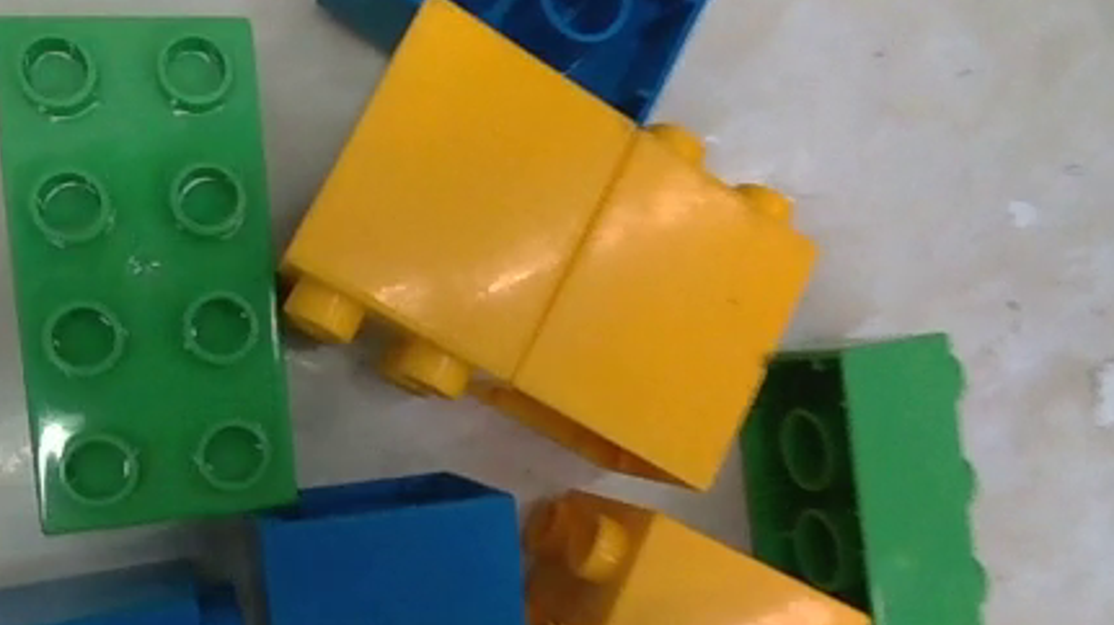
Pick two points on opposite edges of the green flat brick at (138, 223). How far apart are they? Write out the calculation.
Physical span ≈ 6.2 cm
Edge pixels: (117, 16), (170, 520)
Apparent span = √((170 - 117)² + (520 - 16)²) = 507 px
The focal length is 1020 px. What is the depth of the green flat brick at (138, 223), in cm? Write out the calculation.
Distance = focal length · physical span / apparent span = 1020 · 6.2 / 507 = 12.5 cm
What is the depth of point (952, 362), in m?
0.148
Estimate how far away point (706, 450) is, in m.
0.136
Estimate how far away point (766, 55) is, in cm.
17.4
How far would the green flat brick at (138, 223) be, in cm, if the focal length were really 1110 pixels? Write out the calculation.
Distance = focal length · physical span / apparent span = 1110 · 6.2 / 507 = 13.6 cm
